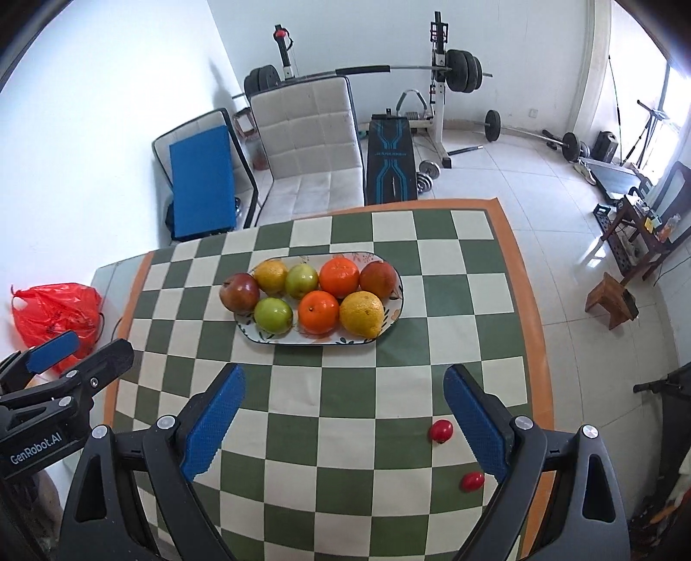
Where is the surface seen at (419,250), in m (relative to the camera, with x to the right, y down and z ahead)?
(0.136, -0.077, 0.459)

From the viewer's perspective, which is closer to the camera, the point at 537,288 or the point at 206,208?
the point at 206,208

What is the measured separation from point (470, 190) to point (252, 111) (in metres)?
1.351

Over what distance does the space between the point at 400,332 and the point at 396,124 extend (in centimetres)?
174.6

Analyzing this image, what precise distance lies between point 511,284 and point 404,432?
304 mm

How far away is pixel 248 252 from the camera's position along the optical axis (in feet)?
1.699

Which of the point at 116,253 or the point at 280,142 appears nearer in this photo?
the point at 116,253

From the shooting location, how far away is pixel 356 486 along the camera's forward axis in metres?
0.298

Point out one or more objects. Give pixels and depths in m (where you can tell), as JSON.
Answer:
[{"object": "wooden stool", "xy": [610, 299]}, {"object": "red plastic bag", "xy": [54, 317]}, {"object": "oval white plate", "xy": [391, 322], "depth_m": 0.379}]

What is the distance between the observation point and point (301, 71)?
1.476 meters

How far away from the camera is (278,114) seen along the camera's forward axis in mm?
855

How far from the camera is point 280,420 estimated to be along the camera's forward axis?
1.175ft

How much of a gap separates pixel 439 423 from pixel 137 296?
2.293 feet

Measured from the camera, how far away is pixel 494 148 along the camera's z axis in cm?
170.7

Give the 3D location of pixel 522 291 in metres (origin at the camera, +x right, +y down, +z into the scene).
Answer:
(0.312, -0.003, 0.388)

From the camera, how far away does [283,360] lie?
402mm

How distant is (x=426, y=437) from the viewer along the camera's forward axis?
318 millimetres

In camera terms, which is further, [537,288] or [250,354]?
[537,288]
